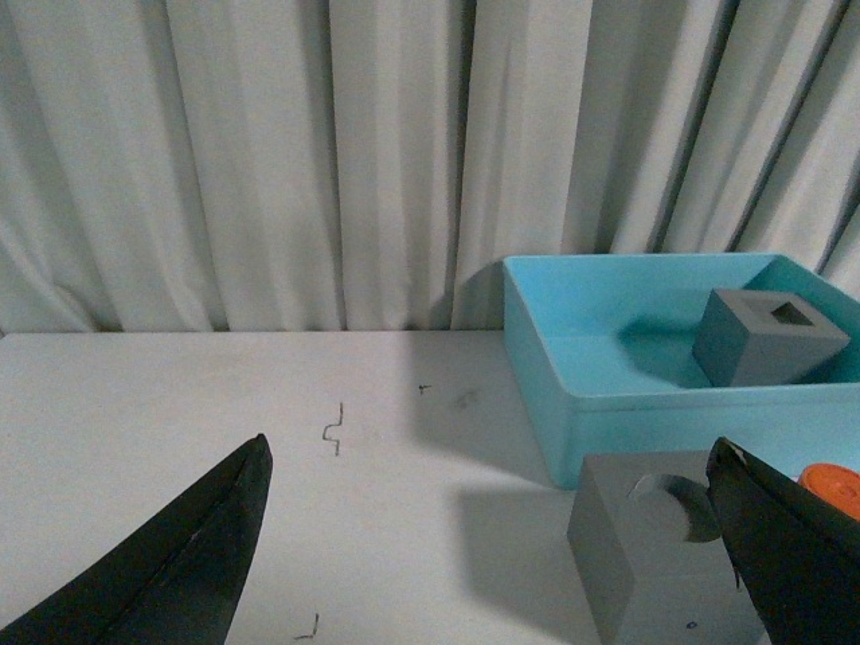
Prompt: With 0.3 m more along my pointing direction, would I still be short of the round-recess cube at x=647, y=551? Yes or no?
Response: no

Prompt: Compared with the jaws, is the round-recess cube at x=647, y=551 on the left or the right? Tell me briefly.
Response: It's right for the round-recess cube at x=647, y=551.

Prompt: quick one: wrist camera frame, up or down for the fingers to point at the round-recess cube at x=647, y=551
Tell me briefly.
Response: Camera frame says down.

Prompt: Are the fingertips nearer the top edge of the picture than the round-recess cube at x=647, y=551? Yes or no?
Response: Yes.

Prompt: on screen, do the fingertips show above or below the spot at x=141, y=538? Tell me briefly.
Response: The fingertips appear above the spot at x=141, y=538 in the picture.

